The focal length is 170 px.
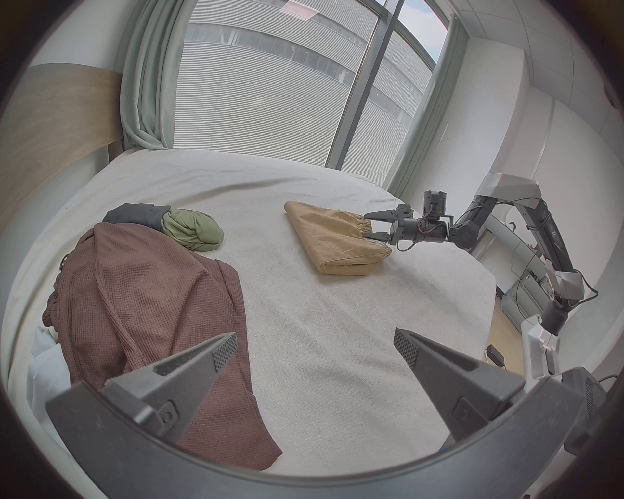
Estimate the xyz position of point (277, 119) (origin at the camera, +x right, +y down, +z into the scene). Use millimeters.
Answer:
(-254, -954, 1026)

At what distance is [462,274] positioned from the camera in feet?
1.82

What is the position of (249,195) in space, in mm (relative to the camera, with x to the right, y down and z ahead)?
(-197, -170, 499)

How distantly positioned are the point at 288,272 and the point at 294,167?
0.92 m

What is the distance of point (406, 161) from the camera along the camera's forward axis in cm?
158.2

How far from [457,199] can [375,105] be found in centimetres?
132.2

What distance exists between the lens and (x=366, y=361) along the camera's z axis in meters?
0.22

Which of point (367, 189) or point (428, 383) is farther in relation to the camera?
point (367, 189)

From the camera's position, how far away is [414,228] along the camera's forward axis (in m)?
0.37

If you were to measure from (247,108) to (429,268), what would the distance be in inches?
54.06

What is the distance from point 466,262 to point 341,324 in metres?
0.87

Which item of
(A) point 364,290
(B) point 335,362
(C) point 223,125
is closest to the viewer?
(B) point 335,362

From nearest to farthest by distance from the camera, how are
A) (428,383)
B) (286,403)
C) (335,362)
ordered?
(428,383) → (286,403) → (335,362)

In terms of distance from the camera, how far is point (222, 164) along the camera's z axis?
68.0 cm

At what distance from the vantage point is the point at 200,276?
20.5 centimetres

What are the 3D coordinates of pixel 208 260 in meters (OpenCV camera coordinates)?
(-0.176, 0.018, 0.260)

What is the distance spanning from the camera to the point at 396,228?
1.248ft

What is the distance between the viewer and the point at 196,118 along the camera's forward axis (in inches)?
30.22

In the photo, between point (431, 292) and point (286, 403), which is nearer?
point (286, 403)

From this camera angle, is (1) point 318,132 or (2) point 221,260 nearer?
(2) point 221,260

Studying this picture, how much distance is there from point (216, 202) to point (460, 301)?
0.78 metres

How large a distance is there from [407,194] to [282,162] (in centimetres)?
162.0

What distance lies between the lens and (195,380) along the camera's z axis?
0.163ft
